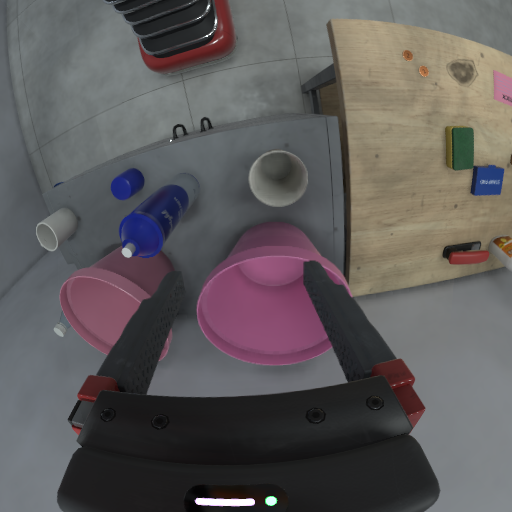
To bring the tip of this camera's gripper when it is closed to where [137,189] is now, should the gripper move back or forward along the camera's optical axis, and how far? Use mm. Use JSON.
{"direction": "forward", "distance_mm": 299}

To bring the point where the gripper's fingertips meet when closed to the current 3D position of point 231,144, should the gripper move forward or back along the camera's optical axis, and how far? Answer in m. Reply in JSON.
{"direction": "forward", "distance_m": 0.278}

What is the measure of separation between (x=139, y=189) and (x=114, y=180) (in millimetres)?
61

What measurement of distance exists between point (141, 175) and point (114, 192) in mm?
69

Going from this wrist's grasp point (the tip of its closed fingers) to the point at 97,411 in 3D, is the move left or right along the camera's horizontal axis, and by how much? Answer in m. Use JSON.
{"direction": "left", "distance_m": 0.033}

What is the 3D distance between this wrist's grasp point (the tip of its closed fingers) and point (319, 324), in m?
0.365

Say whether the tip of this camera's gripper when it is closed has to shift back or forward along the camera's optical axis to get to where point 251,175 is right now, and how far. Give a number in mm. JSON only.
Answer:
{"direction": "forward", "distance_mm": 204}

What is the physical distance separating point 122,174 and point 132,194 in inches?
1.82

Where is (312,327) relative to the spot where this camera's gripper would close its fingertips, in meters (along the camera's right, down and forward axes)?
(0.124, 0.132, 0.326)

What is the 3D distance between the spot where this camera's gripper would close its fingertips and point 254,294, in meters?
0.427

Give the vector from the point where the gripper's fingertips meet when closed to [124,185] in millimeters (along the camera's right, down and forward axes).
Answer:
(-248, -152, 267)

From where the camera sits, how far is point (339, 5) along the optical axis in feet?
2.603

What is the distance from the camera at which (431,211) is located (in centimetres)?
49.0

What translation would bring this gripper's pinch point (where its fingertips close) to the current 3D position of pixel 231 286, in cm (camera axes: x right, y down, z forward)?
(-4.4, 5.2, 37.4)

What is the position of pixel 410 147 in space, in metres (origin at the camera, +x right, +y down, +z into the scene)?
(0.318, -0.223, 0.419)

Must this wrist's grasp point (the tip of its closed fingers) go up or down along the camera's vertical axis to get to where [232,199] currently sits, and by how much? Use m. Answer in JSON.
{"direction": "up", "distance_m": 0.130}

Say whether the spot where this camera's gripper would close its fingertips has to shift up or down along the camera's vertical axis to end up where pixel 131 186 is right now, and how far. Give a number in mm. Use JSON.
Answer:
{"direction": "up", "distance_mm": 150}

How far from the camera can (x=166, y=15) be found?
1.992 ft

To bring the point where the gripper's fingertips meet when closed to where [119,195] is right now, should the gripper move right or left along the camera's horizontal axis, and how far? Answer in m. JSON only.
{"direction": "left", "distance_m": 0.265}

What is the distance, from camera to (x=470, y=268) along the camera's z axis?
1.869 feet
